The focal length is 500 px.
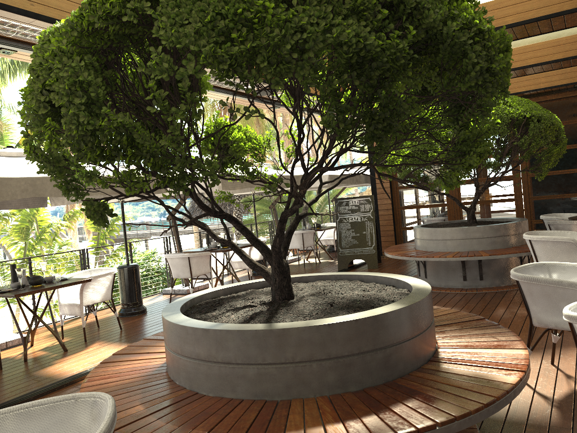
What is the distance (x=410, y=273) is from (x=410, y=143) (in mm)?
5207

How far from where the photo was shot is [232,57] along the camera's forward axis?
165cm

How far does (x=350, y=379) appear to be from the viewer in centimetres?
231

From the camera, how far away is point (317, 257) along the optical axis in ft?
36.5

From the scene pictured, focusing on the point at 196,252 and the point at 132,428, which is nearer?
the point at 132,428

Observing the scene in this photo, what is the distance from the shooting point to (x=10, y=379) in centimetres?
469

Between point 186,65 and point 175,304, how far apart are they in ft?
6.03

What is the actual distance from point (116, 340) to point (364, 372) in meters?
4.25

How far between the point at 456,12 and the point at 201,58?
3.58 ft

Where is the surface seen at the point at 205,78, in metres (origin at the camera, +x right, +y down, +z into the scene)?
(-0.61, -0.95, 3.72)

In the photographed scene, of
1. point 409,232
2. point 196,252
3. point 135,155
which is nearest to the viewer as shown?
point 135,155

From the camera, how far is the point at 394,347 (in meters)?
2.42

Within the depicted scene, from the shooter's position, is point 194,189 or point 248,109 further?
point 194,189

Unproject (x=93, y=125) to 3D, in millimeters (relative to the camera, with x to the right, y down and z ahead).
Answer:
(-712, -298, 1827)

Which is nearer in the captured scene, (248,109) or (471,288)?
(248,109)

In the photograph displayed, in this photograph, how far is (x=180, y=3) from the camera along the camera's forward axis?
177 centimetres

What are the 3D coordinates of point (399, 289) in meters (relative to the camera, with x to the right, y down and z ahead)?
(0.70, 0.52, 3.17)

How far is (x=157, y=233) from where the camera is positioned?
45.3m

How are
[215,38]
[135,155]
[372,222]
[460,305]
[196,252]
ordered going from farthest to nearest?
[372,222], [196,252], [460,305], [135,155], [215,38]

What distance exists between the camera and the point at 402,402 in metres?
2.13

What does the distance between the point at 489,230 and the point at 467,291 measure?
2.83ft

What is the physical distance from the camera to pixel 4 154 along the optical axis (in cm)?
526

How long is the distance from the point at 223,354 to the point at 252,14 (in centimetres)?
152
